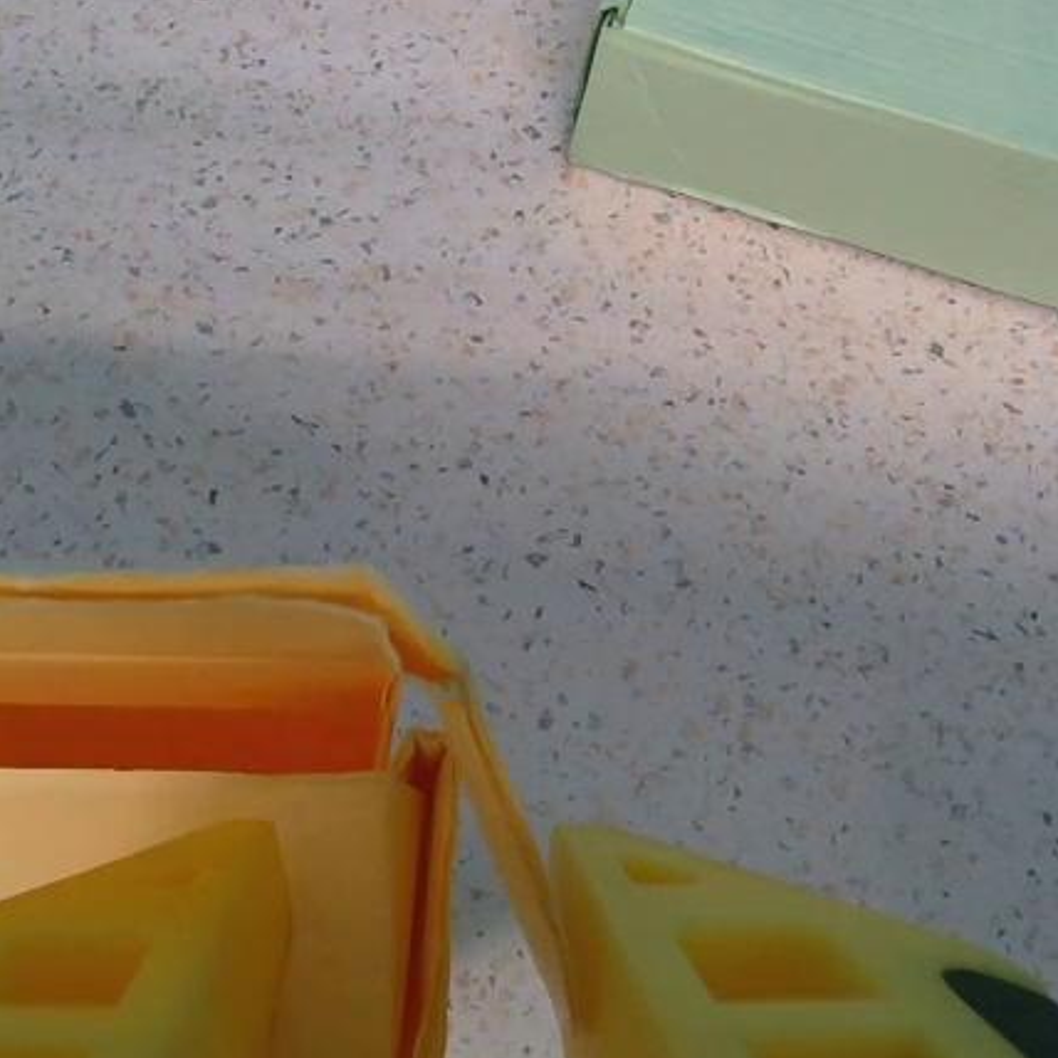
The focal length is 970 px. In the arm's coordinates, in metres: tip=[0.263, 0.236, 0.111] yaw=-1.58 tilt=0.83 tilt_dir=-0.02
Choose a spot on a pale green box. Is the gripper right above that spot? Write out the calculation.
Pale green box: pixel (943, 90)
Going straight down, the gripper lands at: (399, 879)
Offset right in the image: about 0.115 m
Offset up in the image: about 0.154 m
Image right, in the arm's axes = (cos(yaw), sin(yaw)) = (cos(-1.58), sin(-1.58)) = (-0.009, -1.000)
Image up, in the arm's axes = (-sin(yaw), cos(yaw)) = (1.000, -0.009)
Move = offset right * image right + offset up * image up = 0.115 * (-0.009, -1.000) + 0.154 * (1.000, -0.009) = (0.153, -0.116) m
New position = tip + move = (0.263, 0.236) + (0.153, -0.116) = (0.416, 0.120) m
Distance to move = sqrt(0.153^2 + (-0.116)^2) = 0.192 m
Lined up (within 0.02 m)? 0.192 >= 0.02, so no
